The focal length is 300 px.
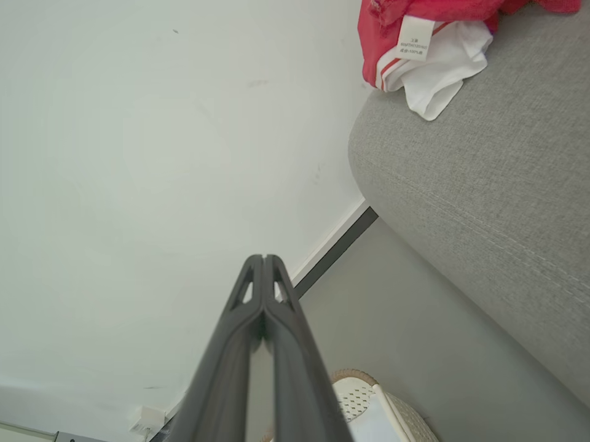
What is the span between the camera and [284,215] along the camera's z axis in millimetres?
734

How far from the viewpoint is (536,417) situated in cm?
37.4

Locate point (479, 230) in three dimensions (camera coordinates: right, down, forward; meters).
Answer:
(0.131, 0.007, 0.224)

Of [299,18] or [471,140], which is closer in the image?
[471,140]

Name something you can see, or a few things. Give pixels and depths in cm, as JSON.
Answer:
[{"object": "sofa", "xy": [520, 184], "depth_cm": 20.0}, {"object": "basket", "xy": [367, 380], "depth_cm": 41.6}, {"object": "clothing", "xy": [397, 55], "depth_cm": 27.1}]

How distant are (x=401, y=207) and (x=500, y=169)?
0.369 feet

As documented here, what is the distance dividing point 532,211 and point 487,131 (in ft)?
0.23

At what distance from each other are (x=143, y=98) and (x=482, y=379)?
2.419 feet

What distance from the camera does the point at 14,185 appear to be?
553 mm

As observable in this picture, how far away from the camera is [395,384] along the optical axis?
0.53m

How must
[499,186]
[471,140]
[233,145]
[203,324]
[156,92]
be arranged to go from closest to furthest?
1. [499,186]
2. [471,140]
3. [156,92]
4. [233,145]
5. [203,324]

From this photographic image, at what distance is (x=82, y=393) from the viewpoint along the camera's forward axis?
83.8 cm

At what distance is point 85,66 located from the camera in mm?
507

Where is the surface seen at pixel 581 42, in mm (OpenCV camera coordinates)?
(173, -108, 192)

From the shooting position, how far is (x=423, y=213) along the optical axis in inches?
11.17

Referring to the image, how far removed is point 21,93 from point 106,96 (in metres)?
0.15

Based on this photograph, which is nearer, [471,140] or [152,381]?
[471,140]

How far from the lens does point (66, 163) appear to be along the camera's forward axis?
1.853 ft
